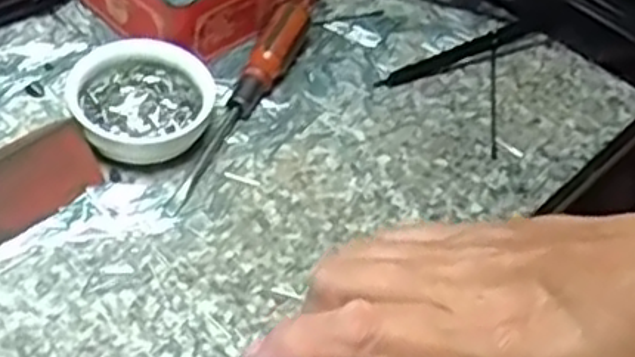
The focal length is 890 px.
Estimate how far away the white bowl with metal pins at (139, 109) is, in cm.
44.8
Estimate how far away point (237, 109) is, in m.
0.450
